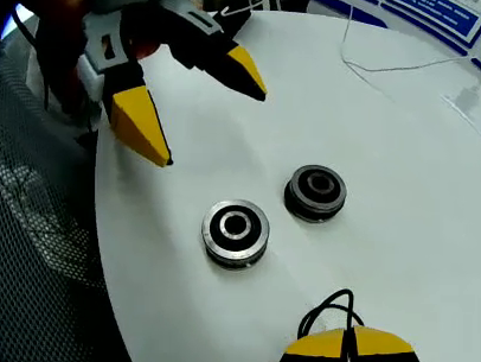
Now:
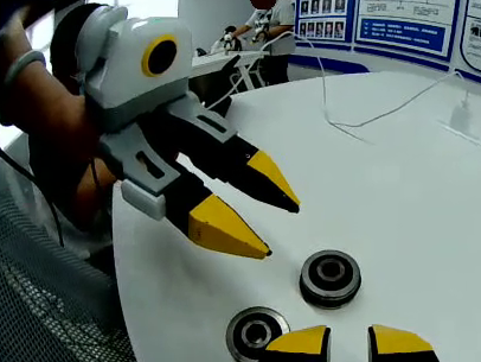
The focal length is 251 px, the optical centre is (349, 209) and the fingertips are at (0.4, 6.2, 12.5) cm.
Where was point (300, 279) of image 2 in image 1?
[287, 185]
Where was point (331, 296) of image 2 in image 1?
[314, 206]
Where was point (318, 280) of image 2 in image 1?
[305, 189]
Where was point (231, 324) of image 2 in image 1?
[211, 211]
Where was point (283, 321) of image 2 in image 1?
[265, 219]
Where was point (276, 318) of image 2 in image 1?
[258, 214]
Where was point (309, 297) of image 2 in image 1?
[292, 203]
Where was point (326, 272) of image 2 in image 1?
[315, 184]
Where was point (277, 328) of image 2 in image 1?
[258, 224]
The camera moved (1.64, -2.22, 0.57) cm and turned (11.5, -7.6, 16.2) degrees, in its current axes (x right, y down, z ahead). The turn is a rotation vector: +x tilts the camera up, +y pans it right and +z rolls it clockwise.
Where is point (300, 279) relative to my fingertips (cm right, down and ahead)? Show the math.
Match in image 1: (287, 185)
Lens distortion: too large to triangulate
Depth ≈ 17.4 cm
Right of the camera ≈ -3.5 cm
Down from the camera ≈ 5.1 cm
From the fingertips = (right, down, depth) - fingertips = (-3.5, 5.1, 17.4) - (0.4, 6.2, 12.5) = (-3.9, -1.1, 4.9) cm
Would the fingertips close on that exact spot? no
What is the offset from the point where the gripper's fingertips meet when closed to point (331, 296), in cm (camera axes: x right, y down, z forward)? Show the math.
Match in image 1: (314, 206)
Lens distortion: too large to triangulate
Depth ≈ 15.6 cm
Right of the camera ≈ -1.2 cm
Down from the camera ≈ 5.6 cm
From the fingertips = (right, down, depth) - fingertips = (-1.2, 5.6, 15.6) - (0.4, 6.2, 12.5) = (-1.6, -0.6, 3.1) cm
Would the fingertips close on that exact spot? no
